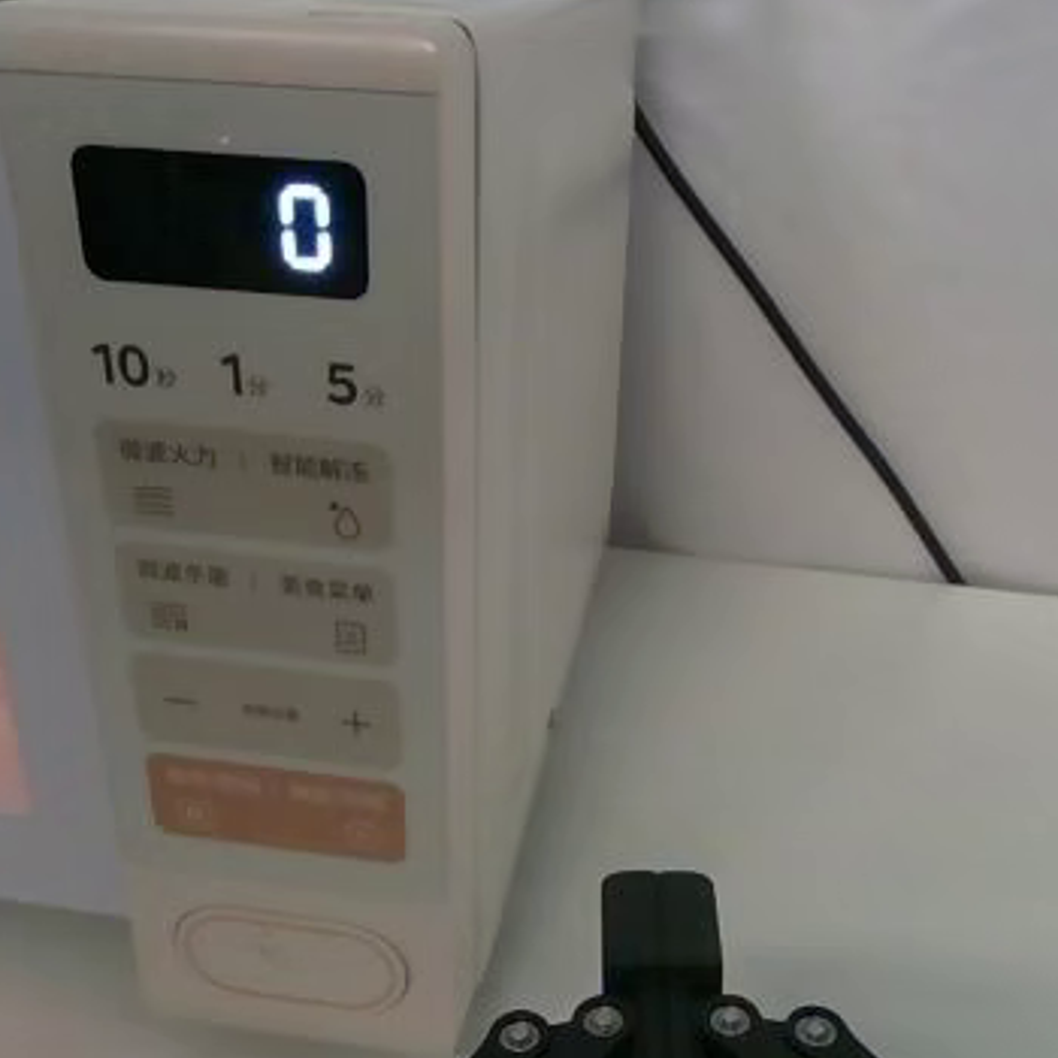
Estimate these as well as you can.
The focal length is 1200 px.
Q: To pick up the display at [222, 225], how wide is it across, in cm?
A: 2.3
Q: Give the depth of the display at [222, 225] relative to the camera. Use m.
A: 0.207
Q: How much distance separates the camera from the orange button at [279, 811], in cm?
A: 26.5
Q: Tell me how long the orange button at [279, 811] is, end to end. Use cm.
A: 5.9
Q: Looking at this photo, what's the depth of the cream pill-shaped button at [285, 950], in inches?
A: 11.2
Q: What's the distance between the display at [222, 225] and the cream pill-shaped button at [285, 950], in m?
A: 0.175
